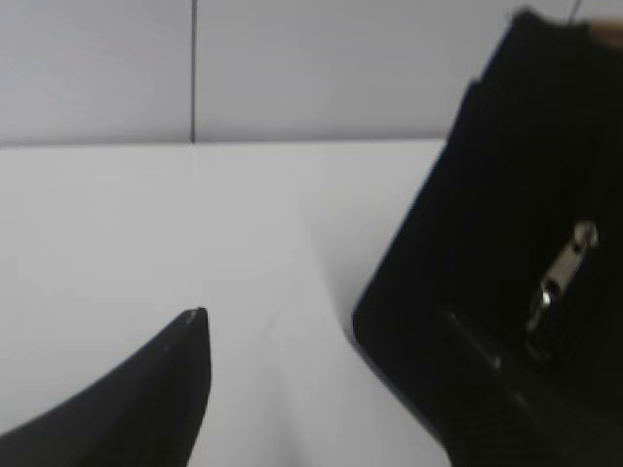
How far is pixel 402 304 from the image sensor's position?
0.770 ft

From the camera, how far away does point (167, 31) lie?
39.4 centimetres

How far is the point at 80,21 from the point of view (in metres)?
0.373

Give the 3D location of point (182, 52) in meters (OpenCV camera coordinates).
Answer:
(-0.110, -0.155, 0.407)

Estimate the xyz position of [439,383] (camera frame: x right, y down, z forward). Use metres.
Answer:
(0.030, 0.035, 0.114)

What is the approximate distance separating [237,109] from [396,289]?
0.916 feet

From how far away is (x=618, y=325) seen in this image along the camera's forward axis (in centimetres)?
16.1

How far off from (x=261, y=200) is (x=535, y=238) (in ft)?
0.764

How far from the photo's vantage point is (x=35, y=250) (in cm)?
29.9

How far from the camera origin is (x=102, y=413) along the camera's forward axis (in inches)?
2.94

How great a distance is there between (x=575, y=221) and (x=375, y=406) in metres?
0.125

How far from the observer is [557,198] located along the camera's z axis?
0.558 ft

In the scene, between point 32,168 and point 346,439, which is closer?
point 346,439

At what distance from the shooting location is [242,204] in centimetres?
36.6

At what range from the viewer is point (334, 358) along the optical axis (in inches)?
10.04

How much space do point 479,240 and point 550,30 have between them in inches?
3.18

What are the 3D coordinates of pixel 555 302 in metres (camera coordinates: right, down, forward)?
(0.089, 0.025, 0.177)

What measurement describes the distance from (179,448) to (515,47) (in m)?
0.173

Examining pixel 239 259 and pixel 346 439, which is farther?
pixel 239 259

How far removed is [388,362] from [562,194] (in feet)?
0.396

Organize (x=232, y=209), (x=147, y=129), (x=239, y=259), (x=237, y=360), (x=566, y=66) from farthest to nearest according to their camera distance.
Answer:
(x=147, y=129), (x=232, y=209), (x=239, y=259), (x=237, y=360), (x=566, y=66)

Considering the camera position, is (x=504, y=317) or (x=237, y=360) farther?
(x=237, y=360)

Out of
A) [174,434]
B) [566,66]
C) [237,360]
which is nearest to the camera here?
[174,434]
